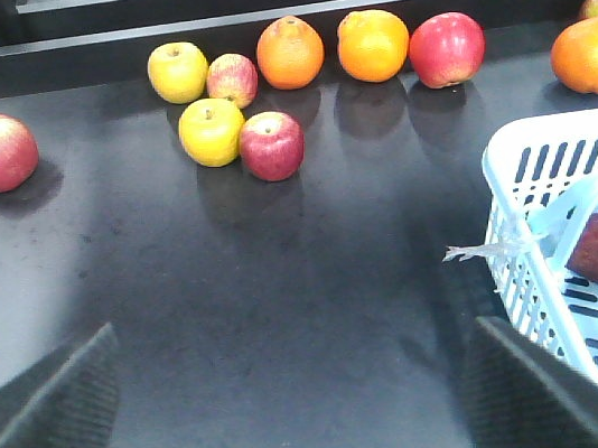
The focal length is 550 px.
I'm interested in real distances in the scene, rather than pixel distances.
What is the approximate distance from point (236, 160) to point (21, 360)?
314 millimetres

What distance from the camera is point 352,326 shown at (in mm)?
528

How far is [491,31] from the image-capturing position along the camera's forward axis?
0.80 meters

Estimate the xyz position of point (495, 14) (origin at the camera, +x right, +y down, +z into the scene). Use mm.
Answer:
(276, -296, 790)

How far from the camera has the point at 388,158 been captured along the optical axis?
66.2 cm

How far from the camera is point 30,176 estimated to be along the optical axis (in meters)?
0.68

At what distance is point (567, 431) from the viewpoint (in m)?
0.09

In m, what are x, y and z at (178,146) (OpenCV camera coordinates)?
(-0.153, -0.099, 0.703)

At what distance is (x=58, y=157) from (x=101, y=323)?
291mm

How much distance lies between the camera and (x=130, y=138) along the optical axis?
2.362ft

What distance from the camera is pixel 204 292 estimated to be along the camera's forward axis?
561 mm

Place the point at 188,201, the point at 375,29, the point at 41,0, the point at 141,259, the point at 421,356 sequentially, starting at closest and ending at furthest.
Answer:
the point at 421,356 → the point at 141,259 → the point at 188,201 → the point at 375,29 → the point at 41,0

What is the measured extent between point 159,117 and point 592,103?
0.55 metres

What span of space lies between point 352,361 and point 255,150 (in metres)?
0.25

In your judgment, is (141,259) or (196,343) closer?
(196,343)

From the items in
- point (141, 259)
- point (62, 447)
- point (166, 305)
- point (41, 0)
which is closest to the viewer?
point (62, 447)

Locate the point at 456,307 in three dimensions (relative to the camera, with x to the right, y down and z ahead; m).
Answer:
(0.149, 0.079, 0.533)

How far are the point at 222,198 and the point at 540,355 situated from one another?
21.90 inches

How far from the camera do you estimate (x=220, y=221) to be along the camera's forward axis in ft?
2.03

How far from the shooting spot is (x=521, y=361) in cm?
10.1

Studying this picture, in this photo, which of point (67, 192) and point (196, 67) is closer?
point (67, 192)

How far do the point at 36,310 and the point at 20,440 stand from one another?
535 mm

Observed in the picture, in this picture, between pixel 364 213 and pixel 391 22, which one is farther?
pixel 391 22
